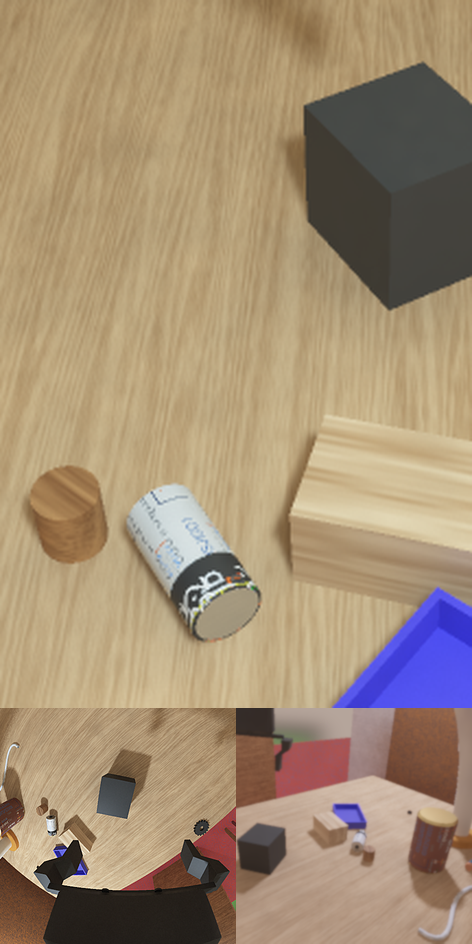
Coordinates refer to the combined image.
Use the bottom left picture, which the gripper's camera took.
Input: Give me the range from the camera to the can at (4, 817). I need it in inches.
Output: ~9.4 in
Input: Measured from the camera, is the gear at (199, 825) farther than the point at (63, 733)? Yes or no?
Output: Yes
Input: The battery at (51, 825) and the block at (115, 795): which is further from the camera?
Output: The battery
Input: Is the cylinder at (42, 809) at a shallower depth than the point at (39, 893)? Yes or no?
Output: Yes
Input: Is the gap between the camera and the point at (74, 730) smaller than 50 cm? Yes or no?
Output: Yes
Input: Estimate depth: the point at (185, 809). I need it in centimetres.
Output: ~27.9 cm
